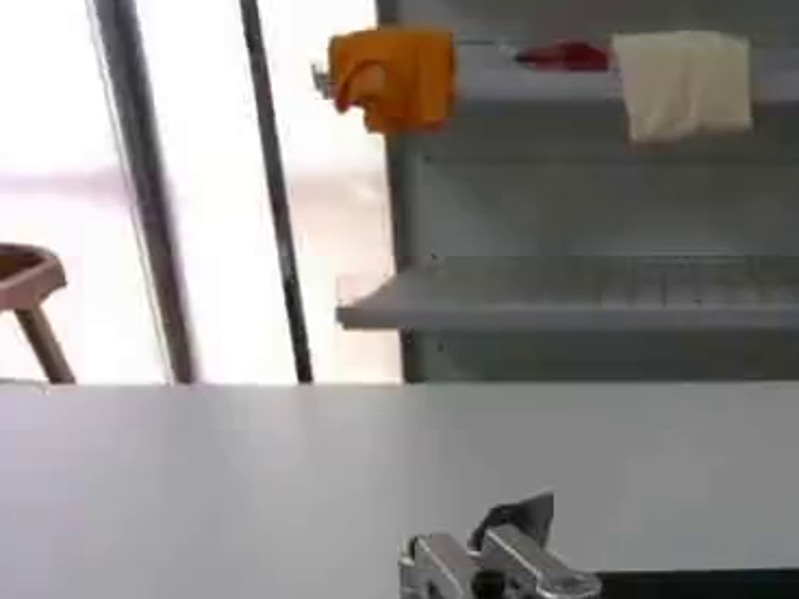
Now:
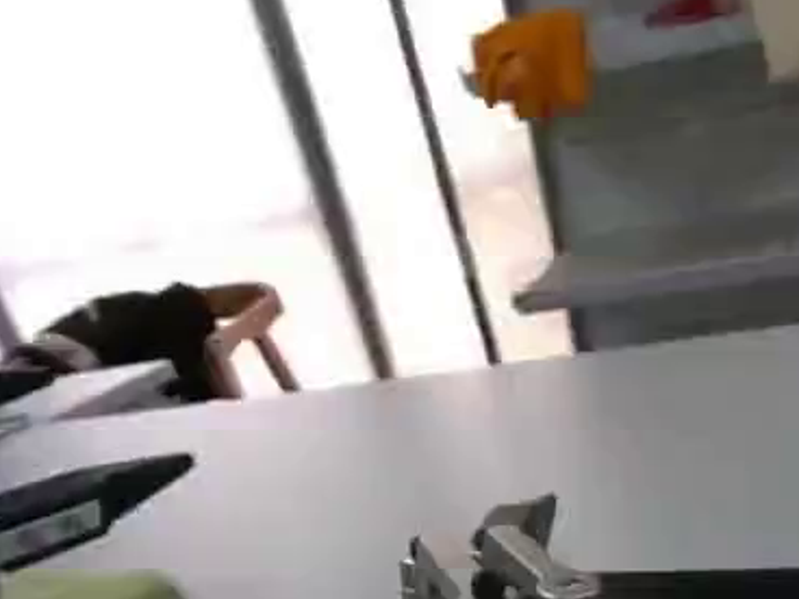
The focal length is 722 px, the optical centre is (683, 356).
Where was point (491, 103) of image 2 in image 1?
[342, 108]
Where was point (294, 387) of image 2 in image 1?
[64, 372]
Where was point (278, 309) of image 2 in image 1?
[60, 281]
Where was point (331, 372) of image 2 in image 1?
[117, 363]
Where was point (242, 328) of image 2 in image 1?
[7, 297]
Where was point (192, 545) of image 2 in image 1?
out of view
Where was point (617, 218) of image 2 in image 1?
[466, 245]
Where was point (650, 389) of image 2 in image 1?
[446, 432]
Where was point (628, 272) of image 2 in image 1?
[465, 303]
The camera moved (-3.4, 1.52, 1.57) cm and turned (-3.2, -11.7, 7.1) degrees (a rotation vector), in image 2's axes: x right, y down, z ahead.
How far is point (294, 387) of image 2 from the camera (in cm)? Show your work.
In image 1: (64, 372)
Lens distortion: too large to triangulate
Depth: about 173.5 cm
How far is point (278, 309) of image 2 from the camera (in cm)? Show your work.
In image 1: (60, 281)
Lens distortion: too large to triangulate
Depth: about 171.8 cm
